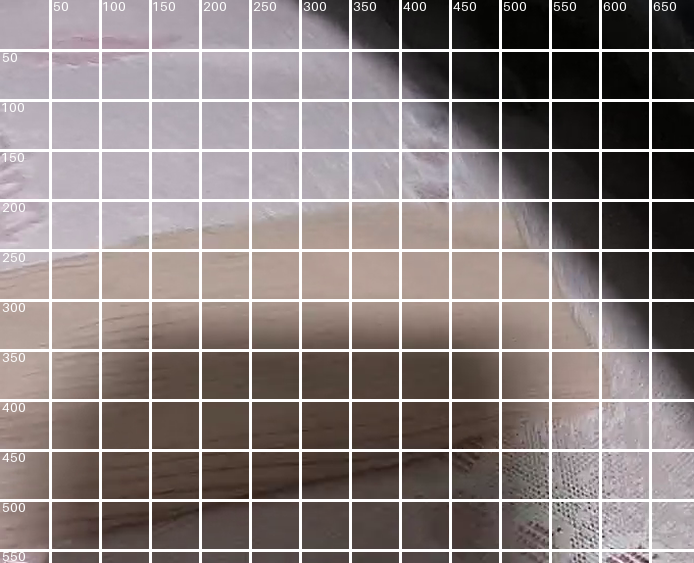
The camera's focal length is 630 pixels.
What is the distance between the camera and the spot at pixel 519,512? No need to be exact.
121 millimetres.
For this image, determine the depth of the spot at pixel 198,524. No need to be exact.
That's 115 millimetres.
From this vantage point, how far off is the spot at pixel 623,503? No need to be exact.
It's roughly 123 millimetres from the lens.
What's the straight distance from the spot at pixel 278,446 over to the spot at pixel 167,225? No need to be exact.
83 millimetres or so.
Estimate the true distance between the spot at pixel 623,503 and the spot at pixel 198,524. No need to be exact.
It comes to 91 millimetres.
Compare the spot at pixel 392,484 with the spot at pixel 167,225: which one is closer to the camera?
the spot at pixel 392,484
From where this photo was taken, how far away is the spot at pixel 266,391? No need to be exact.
The camera is 137 millimetres from the spot at pixel 266,391.
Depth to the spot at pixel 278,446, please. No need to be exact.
128 millimetres.
